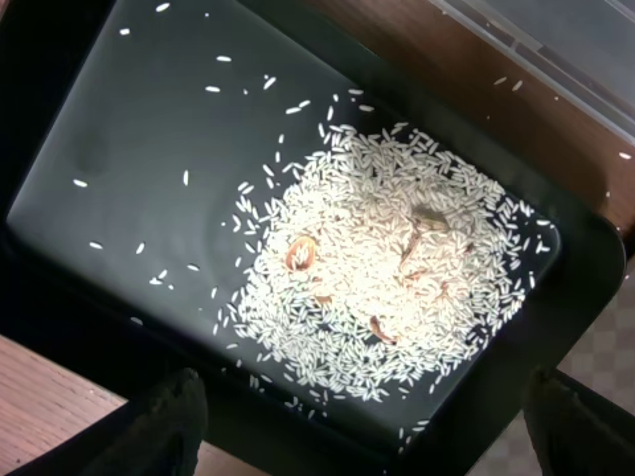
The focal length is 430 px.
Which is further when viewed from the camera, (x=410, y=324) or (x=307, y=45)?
(x=410, y=324)

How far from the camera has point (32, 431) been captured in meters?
0.262

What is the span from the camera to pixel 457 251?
21.5cm

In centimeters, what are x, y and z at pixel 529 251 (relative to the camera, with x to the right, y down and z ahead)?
(11.2, 0.7, 21.6)

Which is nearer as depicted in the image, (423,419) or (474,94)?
(474,94)

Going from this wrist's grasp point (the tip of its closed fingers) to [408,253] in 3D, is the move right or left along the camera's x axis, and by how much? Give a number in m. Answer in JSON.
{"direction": "right", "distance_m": 0.038}

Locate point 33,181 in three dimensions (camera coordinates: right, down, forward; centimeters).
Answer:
(-13.8, -2.8, 22.5)

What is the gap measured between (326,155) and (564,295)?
14.0cm

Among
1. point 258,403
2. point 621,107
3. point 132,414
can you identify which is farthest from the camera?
point 258,403

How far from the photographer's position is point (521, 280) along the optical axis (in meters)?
0.220

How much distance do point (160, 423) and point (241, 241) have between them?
14.8cm

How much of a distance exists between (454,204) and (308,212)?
0.240 ft

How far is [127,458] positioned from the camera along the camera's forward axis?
69mm

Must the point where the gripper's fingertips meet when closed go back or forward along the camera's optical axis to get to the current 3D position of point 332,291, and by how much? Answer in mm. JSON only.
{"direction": "forward", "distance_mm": 130}

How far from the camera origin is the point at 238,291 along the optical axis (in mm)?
230

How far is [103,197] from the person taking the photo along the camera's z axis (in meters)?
0.224

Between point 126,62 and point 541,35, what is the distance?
0.636 feet

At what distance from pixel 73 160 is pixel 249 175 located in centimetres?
8.6

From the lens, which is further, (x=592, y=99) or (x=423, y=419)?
(x=423, y=419)

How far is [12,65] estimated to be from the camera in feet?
0.609

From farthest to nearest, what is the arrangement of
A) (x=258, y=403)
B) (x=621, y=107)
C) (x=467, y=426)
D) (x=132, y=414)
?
(x=258, y=403) > (x=467, y=426) > (x=621, y=107) > (x=132, y=414)

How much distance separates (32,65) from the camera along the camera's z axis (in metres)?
0.194

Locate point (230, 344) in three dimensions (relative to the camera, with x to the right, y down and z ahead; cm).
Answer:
(-4.6, 5.7, 23.7)

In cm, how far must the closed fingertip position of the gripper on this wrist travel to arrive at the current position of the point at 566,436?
4.2

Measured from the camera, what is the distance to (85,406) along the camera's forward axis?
256 mm

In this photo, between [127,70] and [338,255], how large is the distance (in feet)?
0.435

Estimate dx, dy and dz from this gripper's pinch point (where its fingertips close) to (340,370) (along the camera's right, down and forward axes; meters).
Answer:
(0.004, 0.039, 0.142)
